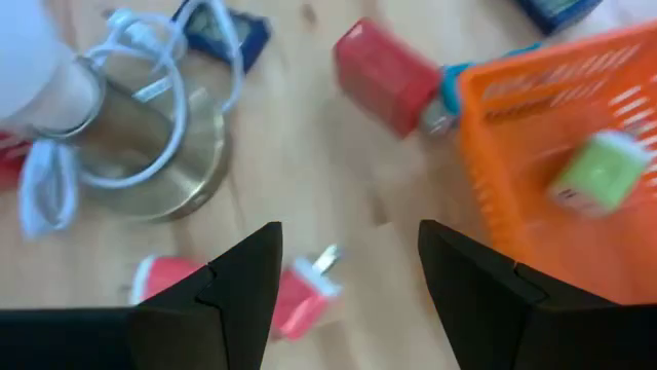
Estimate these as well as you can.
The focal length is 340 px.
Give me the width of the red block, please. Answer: 5.8 cm
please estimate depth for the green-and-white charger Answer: 16.7 cm
